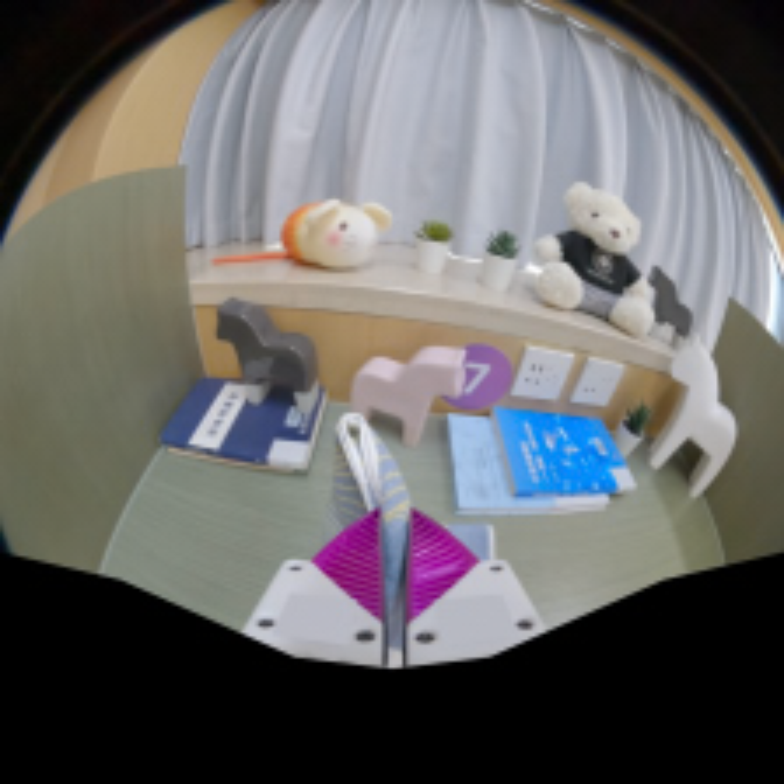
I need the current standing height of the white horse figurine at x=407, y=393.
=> 5.9 in.
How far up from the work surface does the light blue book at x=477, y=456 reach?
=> 0.7 in.
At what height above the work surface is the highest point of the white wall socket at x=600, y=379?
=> 5.7 in.
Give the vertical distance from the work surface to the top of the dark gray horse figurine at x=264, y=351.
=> 7.1 in.
